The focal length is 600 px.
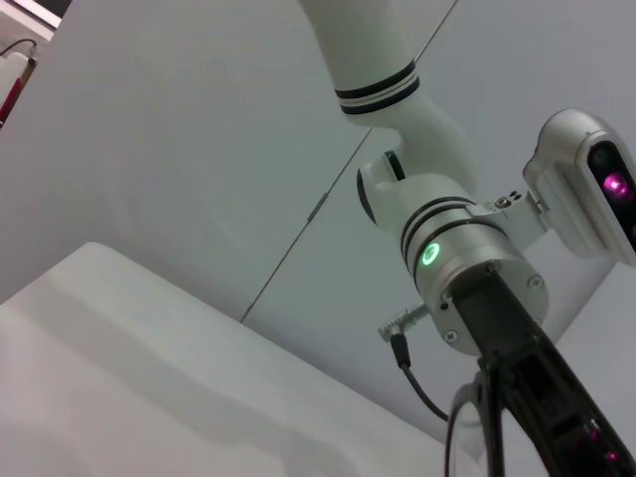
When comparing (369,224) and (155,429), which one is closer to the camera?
(155,429)

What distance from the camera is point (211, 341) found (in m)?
0.657

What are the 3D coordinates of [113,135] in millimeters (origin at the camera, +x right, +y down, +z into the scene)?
(-241, -119, 691)

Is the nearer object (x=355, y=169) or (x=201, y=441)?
(x=201, y=441)

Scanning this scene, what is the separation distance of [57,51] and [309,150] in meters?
0.296

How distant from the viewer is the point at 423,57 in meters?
0.704

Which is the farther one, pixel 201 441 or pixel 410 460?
pixel 410 460

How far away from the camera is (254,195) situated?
723mm

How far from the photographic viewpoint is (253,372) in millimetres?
656

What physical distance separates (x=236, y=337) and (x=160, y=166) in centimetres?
21.8

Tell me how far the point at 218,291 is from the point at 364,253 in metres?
0.188

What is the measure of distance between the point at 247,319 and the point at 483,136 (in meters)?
0.369

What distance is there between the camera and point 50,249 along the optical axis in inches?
28.09

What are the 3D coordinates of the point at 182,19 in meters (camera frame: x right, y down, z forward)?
(-0.157, -0.244, 0.670)

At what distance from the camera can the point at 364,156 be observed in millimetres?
727

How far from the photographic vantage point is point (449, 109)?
72.2 centimetres

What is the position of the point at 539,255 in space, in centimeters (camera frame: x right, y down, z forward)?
(27.7, 2.0, 78.3)

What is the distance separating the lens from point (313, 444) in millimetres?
603

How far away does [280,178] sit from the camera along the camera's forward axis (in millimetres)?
722

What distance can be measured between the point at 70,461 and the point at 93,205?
0.381 metres

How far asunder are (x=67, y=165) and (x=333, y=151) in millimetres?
307
